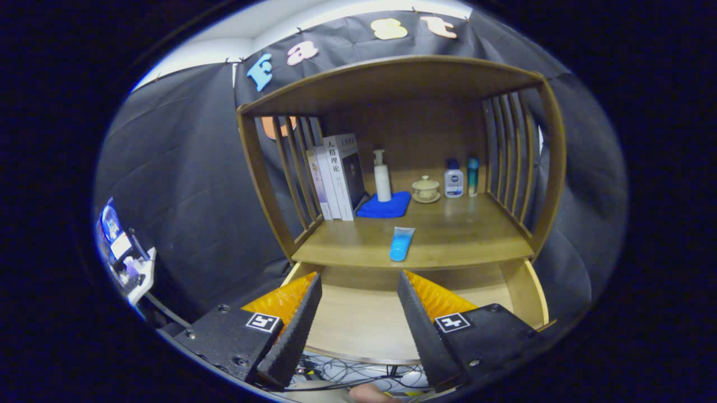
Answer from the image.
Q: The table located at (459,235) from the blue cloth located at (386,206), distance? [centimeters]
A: They're about 23.7 centimeters apart.
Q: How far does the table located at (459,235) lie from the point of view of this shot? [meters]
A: Its depth is about 0.353 meters.
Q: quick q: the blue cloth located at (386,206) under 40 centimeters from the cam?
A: no
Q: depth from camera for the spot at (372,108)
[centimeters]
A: The spot at (372,108) sits about 48.0 centimeters away.
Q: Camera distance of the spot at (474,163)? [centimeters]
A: 45.8 centimeters or so.
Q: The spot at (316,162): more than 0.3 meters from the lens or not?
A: yes
